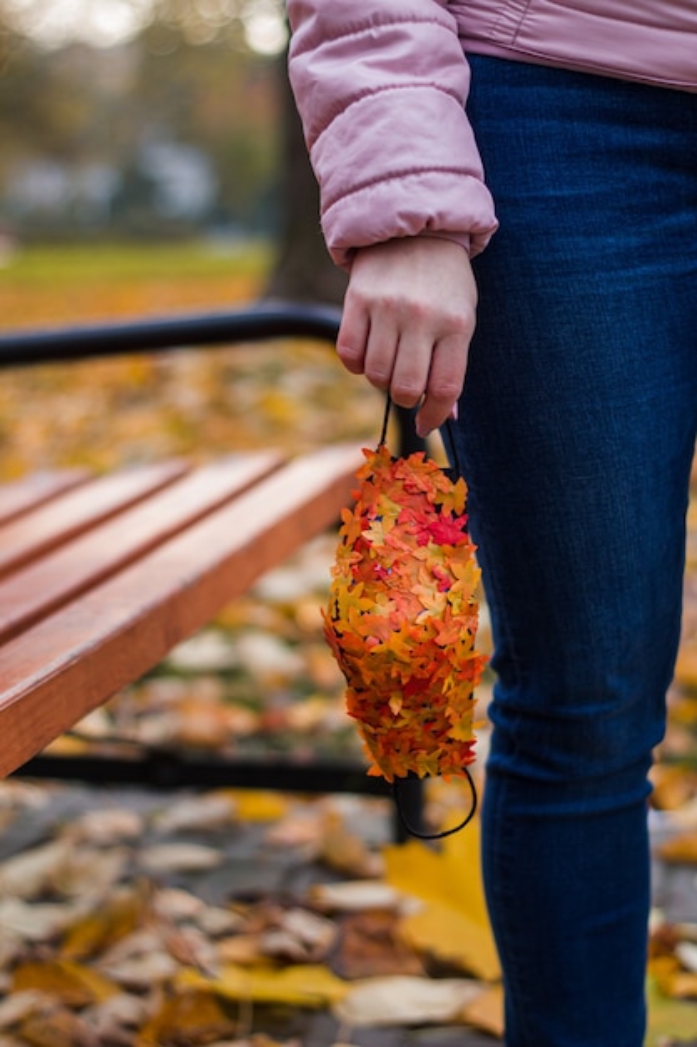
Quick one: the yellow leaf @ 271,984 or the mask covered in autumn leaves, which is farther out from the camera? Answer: yellow leaf
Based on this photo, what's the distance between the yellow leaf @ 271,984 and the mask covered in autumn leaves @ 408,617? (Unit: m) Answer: 0.6
